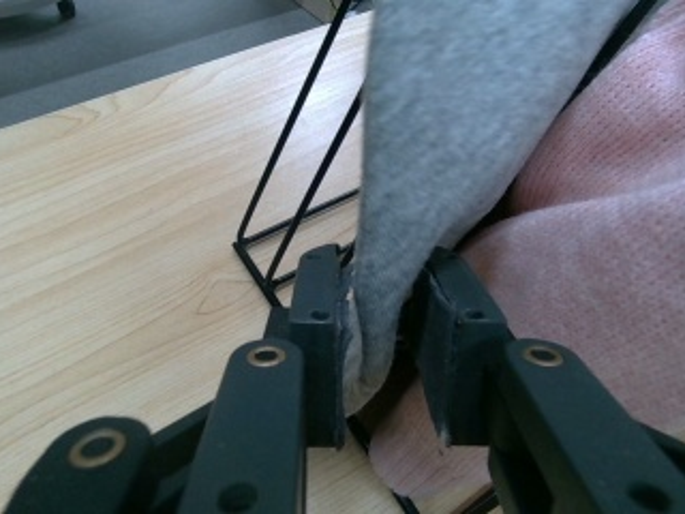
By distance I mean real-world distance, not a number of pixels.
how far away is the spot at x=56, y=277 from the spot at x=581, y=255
227 mm

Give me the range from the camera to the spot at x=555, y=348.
70 mm

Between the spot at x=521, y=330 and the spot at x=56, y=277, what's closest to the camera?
the spot at x=521, y=330

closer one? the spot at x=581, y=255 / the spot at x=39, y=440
the spot at x=581, y=255

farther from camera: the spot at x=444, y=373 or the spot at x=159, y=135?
the spot at x=159, y=135

